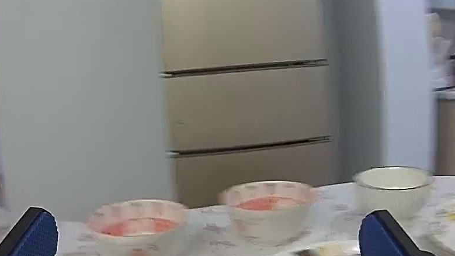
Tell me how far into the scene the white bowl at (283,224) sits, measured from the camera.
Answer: That's 0.393 meters.
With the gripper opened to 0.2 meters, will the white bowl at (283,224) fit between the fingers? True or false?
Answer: true
